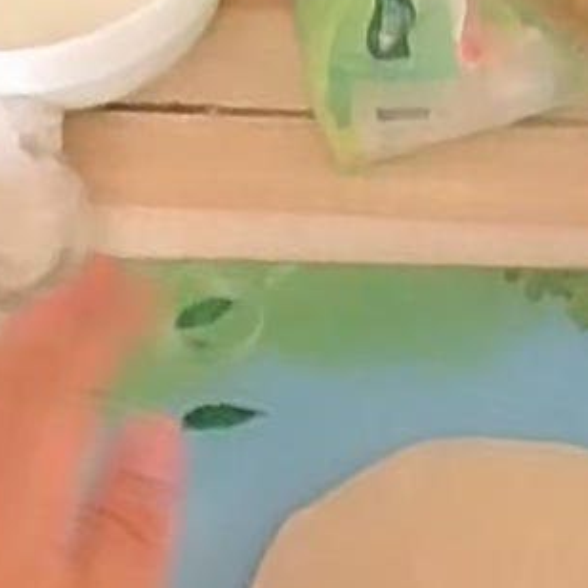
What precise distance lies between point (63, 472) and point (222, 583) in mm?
135

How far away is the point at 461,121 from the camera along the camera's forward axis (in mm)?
464

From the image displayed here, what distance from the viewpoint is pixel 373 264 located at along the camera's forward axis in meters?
0.47

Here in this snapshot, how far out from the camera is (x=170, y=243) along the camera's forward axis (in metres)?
0.48

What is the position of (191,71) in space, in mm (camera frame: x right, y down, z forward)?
(-36, -79, 513)

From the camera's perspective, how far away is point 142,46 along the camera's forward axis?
1.556ft

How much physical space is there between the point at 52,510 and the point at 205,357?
164 millimetres

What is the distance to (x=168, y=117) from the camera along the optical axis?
0.50m

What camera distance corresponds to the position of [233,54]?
0.52 metres

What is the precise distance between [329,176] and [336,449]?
99 mm

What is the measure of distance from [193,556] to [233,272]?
3.79 inches

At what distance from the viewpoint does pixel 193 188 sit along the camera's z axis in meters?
0.49

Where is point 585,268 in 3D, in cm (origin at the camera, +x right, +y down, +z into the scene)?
(9.5, -0.8, 45.7)

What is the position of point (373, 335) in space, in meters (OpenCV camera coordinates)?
(0.025, 0.013, 0.457)

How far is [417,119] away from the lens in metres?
0.46

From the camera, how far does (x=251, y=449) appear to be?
445 millimetres
